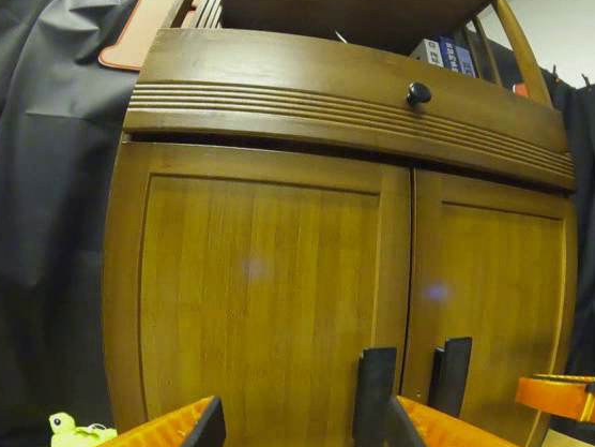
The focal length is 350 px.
how far away is the spot at pixel (x=213, y=66) from the camera in this shot
Roughly is fine.
Answer: About 30 cm.
Any idea how far the shoe cabinet at pixel (x=337, y=285) is from the spot at pixel (x=475, y=236)? Roughly is fine.
Answer: About 16 cm.
Could you tell me how far apart the spot at pixel (x=243, y=212) and the spot at pixel (x=171, y=78) really are? Roughly is fine.
Answer: About 17 cm.
How far away does the shoe cabinet at pixel (x=337, y=285) sit from the point where this was shot? Roughly is fine.
Answer: About 30 cm.
How much greater is the camera distance to the small dark knob at pixel (x=416, y=93) than to the spot at pixel (x=147, y=399)? Roughly is fine.
Answer: About 7 cm.
Would you say the spot at pixel (x=439, y=48) lies more than 100 cm from where the camera is? (yes/no)
Answer: No.
distance camera the spot at pixel (x=171, y=78)
Roughly is fine.
Answer: About 29 cm.
